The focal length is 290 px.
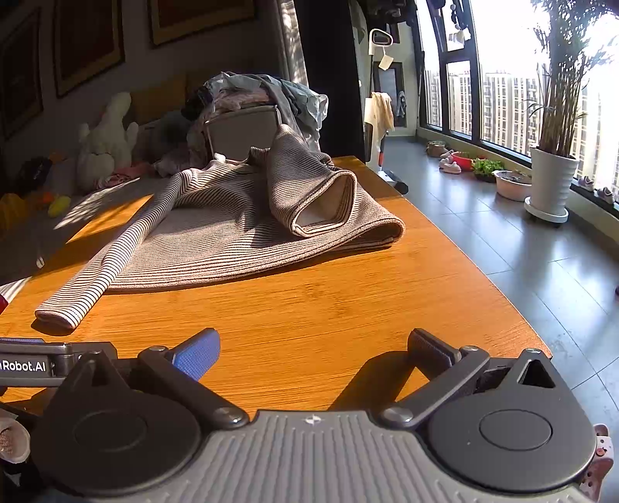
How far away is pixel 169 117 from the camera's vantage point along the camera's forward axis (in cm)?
125.5

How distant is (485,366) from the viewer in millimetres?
76

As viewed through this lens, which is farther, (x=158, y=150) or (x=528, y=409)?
(x=158, y=150)

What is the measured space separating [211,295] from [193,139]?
2.981 feet

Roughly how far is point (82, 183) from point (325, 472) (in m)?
1.944

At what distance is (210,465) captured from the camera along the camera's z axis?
40 millimetres

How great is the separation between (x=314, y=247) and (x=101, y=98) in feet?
6.932

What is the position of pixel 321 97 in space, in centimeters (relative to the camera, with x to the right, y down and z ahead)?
(3.6, -69.1, 107.3)

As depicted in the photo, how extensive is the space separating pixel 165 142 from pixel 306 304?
4.831 ft

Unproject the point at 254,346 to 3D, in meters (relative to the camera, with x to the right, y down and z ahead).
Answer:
(-0.036, 0.051, 0.169)

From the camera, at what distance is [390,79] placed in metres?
3.248

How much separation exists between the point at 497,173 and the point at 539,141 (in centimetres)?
53.3

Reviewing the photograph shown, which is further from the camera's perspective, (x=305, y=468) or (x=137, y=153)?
(x=137, y=153)

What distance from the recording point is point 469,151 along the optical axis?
2438 mm

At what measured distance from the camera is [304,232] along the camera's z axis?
260 millimetres

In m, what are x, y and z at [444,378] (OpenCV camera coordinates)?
(0.037, 0.033, 0.071)

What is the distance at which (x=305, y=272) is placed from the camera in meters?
0.230

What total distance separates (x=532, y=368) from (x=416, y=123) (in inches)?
167.27

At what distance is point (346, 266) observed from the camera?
0.233 meters

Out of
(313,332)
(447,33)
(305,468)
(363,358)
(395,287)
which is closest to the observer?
(305,468)

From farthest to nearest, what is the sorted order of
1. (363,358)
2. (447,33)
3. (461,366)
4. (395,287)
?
(447,33)
(395,287)
(363,358)
(461,366)

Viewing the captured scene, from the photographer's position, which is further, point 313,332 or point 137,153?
point 137,153

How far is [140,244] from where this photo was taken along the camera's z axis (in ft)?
0.997
